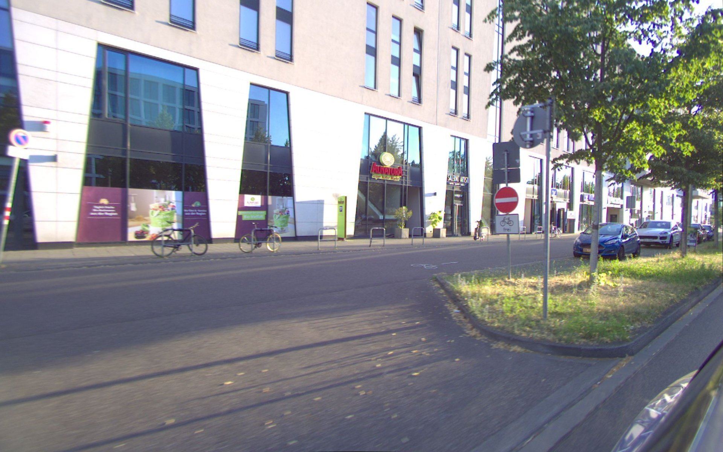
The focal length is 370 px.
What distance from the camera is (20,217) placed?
11.7 meters

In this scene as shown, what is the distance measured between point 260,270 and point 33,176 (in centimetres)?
836

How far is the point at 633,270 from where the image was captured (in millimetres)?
9473

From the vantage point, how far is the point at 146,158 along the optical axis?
551 inches

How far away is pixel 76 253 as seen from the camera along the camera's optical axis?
36.8 feet

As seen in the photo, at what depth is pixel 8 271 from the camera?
8559mm

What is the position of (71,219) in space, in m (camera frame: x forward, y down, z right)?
(12.50, -0.06, -9.55)

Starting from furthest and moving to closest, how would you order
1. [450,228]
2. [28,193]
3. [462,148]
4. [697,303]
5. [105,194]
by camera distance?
[450,228] → [462,148] → [105,194] → [28,193] → [697,303]

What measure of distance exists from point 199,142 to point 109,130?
3.06 meters

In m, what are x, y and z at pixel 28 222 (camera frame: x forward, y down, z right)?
(11.88, 0.02, -10.41)

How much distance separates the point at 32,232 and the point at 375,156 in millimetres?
15665

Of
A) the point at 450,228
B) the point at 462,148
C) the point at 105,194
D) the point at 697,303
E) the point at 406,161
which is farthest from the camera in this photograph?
the point at 450,228

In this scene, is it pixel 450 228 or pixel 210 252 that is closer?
pixel 210 252

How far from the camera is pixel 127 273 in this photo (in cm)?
866

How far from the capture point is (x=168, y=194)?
14.5 m

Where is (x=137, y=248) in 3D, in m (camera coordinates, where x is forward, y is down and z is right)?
(12.65, 0.88, -7.43)

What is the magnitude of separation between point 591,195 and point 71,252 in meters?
47.9

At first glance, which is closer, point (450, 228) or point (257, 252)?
point (257, 252)

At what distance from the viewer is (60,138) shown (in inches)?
482

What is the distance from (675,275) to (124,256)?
1444 cm

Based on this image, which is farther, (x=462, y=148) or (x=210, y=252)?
(x=462, y=148)

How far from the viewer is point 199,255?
11861 mm

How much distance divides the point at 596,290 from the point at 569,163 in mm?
2923
